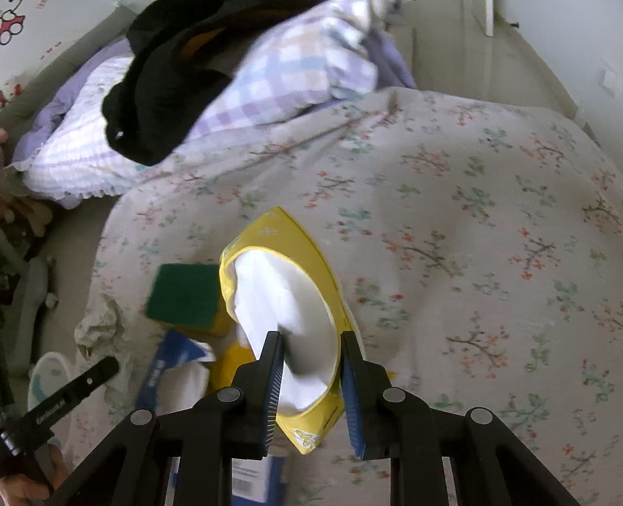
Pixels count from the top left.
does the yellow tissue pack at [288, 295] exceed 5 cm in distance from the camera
yes

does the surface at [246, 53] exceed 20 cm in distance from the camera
yes

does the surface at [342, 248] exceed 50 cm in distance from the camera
no

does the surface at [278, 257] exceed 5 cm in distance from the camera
yes

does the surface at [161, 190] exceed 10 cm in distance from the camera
yes

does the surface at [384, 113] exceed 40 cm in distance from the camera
no

